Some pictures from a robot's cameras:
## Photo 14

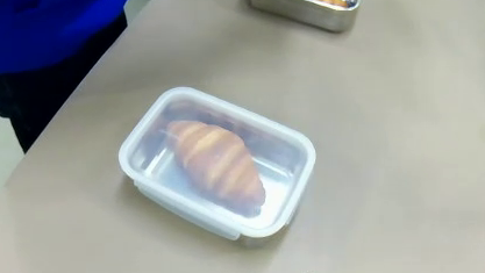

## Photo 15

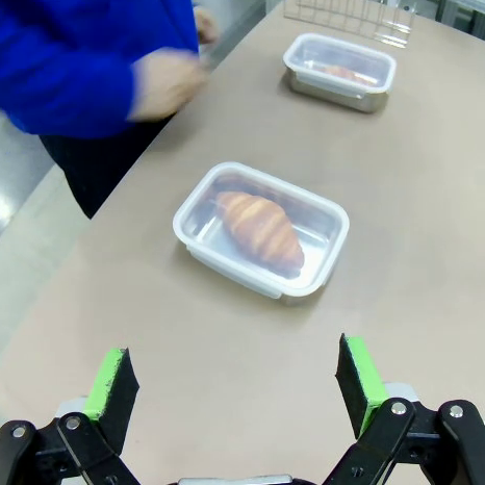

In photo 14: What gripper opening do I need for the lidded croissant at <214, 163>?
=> 0.073 metres.
